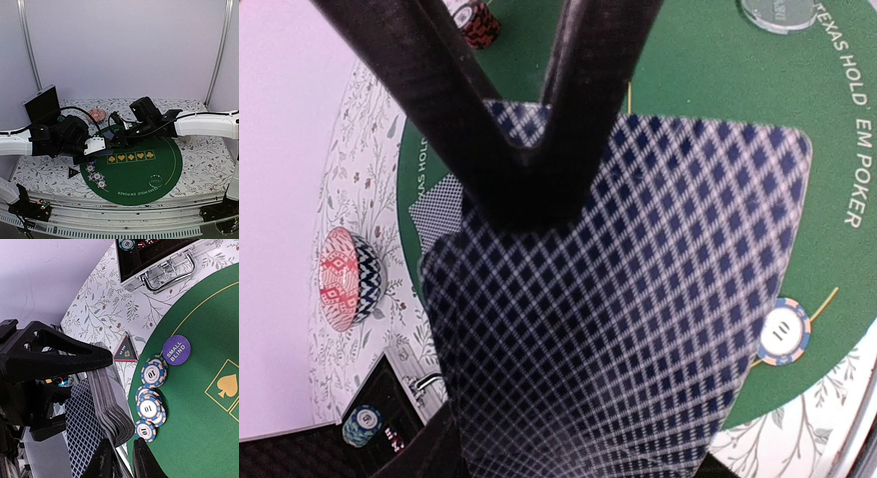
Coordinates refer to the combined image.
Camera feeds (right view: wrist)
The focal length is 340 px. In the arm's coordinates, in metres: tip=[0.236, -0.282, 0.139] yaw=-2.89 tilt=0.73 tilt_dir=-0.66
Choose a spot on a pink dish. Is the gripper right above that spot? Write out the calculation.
Pink dish: pixel (350, 278)
Where the gripper would land: (556, 405)
Error right in the picture ≈ -0.359 m
Error up in the picture ≈ 0.029 m
Picture right, in the arm's axes = (cos(yaw), sin(yaw)) = (cos(-2.89), sin(-2.89)) = (-0.969, -0.249)
Picture up, in the arm's axes = (-sin(yaw), cos(yaw)) = (0.249, -0.969)
Move = error right × picture right + error up × picture up = -0.359 × (-0.969, -0.249) + 0.029 × (0.249, -0.969) = (0.355, 0.061) m
Goal = tip + move = (0.236, -0.282) + (0.355, 0.061) = (0.591, -0.221) m
Length of the move = √(0.355² + 0.061²) = 0.360 m
Lined up (within 0.02 m)? 0.360 ≥ 0.02, so no
